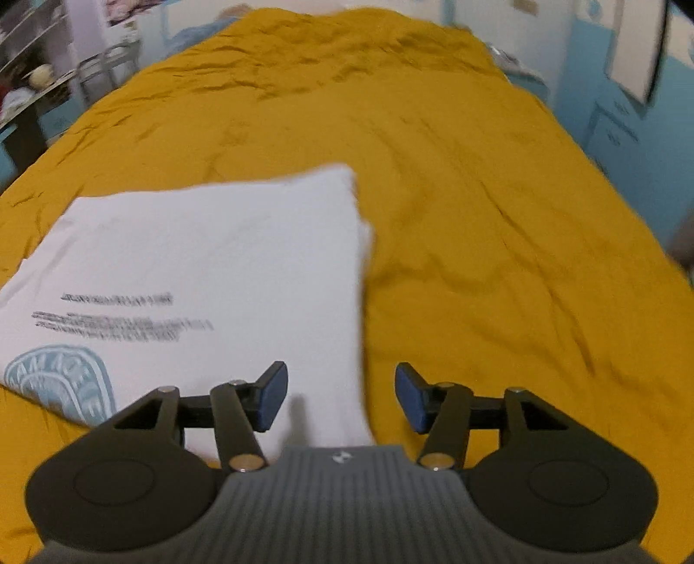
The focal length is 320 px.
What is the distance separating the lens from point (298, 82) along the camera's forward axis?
2.224 ft

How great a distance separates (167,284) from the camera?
271mm

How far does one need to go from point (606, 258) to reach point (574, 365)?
16.2 cm

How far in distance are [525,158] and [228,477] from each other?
525mm

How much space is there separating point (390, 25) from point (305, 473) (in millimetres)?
1350

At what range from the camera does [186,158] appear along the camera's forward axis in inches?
17.67

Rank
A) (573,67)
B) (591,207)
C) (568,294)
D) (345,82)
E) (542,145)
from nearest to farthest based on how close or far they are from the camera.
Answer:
(568,294), (591,207), (542,145), (345,82), (573,67)

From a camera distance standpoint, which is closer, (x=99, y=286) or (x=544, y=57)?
(x=99, y=286)

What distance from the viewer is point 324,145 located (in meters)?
0.421

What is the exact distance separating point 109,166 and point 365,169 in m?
0.499

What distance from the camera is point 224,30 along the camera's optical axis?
937mm

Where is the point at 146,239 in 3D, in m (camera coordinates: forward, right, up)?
(0.316, -0.224, 0.059)

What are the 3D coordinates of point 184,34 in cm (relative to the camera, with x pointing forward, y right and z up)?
(93.7, -68.8, 110.7)

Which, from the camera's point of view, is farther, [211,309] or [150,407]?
[211,309]

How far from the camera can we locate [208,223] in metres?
0.323

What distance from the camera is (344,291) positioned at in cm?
25.2

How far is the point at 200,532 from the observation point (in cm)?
3.6

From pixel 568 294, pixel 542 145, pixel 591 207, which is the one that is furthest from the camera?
pixel 542 145

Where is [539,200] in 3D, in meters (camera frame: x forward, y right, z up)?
(0.334, 0.239, 0.111)

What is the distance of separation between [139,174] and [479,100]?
713 mm

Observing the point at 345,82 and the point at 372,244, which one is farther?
the point at 345,82

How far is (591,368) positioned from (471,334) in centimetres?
10.7

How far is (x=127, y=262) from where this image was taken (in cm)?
29.4
